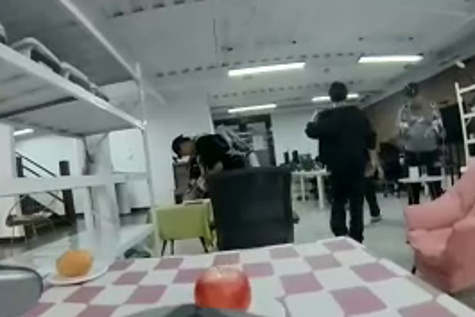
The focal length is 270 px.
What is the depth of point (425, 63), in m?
4.311
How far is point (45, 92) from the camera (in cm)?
110.0
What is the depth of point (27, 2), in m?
0.967
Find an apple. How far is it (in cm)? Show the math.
Position in the image: (223, 287)
Edge pixels: (194, 287), (250, 287)
Apparent size = 250 - 194 = 56 px
Real size ~ 7.4 cm
Depth = focal length * real size / apparent size = 270 * 7.4 / 56 = 35.7 cm
